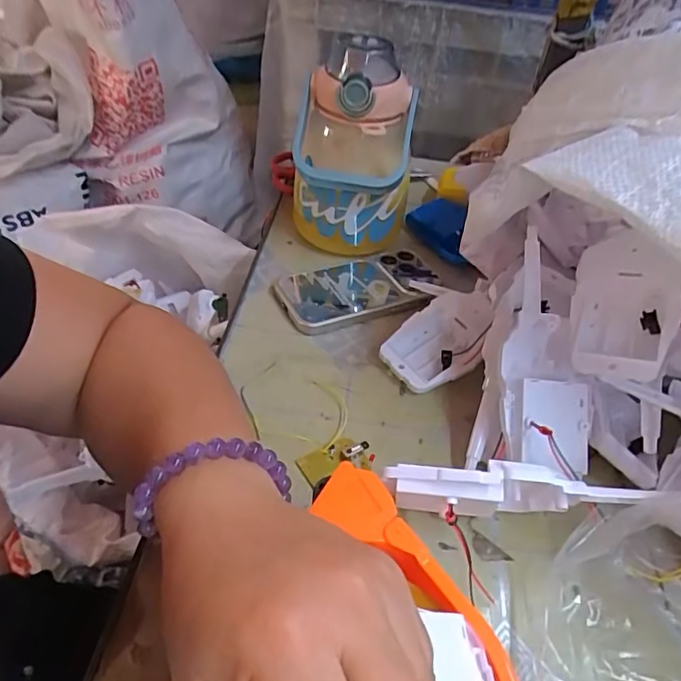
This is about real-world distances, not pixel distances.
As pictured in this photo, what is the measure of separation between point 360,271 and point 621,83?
10.63 inches

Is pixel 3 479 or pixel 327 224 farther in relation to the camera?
pixel 327 224

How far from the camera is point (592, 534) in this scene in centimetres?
29.5

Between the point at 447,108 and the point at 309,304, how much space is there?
378 mm

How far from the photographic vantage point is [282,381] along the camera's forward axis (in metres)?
0.413

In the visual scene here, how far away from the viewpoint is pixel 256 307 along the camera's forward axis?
18.69 inches

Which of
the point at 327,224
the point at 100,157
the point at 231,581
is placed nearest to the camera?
the point at 231,581

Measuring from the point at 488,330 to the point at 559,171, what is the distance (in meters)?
0.145

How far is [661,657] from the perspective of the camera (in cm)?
28.1

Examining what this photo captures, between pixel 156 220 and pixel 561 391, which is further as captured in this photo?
pixel 156 220

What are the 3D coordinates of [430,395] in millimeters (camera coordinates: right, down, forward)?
(67, 41, 408)

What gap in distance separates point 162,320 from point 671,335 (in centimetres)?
30.8

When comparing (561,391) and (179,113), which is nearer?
(561,391)

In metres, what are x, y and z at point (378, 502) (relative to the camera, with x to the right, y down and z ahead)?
(0.018, 0.077, 0.258)

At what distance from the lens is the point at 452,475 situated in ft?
0.953

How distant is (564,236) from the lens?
0.430 m

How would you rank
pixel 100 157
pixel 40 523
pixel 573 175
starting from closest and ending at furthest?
pixel 573 175
pixel 40 523
pixel 100 157

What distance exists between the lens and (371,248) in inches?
20.99

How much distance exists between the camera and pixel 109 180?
85.3 centimetres

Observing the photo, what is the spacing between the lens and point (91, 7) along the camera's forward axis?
672 millimetres

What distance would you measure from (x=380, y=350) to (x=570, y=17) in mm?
400

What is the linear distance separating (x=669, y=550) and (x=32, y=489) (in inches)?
17.51

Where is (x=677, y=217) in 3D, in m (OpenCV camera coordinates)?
(0.154, -0.056, 0.249)
